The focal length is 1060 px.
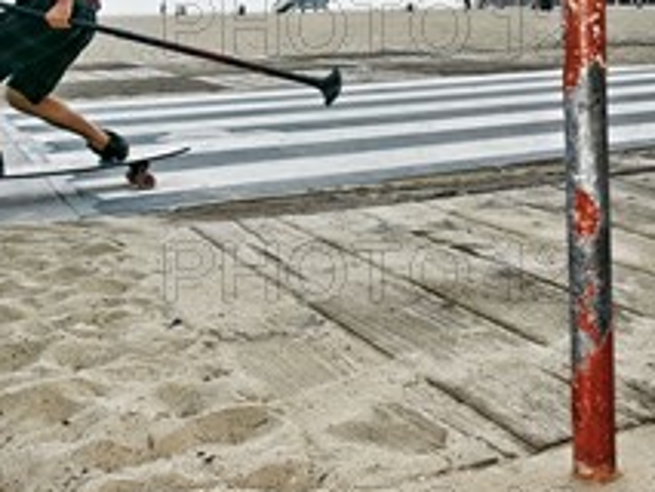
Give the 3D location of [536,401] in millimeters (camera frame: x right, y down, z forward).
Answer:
(424, 309, 2158)

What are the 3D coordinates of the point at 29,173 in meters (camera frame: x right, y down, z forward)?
(-1.33, -0.34, 5.02)

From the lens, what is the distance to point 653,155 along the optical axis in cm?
515

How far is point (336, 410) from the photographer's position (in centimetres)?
219

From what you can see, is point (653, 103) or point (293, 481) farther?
point (653, 103)

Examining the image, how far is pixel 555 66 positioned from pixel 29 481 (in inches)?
418

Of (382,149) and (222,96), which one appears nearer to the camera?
(382,149)

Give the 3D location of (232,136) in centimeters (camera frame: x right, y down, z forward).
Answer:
(-58, -69, 671)

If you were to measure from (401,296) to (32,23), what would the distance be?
2.63 m

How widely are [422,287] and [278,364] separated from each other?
0.67 meters

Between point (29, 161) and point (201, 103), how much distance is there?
10.6ft

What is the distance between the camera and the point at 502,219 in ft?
12.6

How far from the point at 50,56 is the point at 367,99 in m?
4.13

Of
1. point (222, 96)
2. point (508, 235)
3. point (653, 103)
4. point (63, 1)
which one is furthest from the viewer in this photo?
point (222, 96)

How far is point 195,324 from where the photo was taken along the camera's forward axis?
2.83 m

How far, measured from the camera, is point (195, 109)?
28.0 ft

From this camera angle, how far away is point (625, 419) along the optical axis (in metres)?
2.02

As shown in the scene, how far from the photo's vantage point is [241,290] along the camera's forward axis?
10.3 ft

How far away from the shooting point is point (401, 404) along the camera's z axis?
2.20 m

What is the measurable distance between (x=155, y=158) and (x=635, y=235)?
99.6 inches

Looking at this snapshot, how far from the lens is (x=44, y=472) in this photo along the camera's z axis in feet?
6.65

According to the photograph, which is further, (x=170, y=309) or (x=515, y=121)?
(x=515, y=121)

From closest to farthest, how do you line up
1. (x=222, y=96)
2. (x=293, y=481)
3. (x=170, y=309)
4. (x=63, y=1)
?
1. (x=293, y=481)
2. (x=170, y=309)
3. (x=63, y=1)
4. (x=222, y=96)
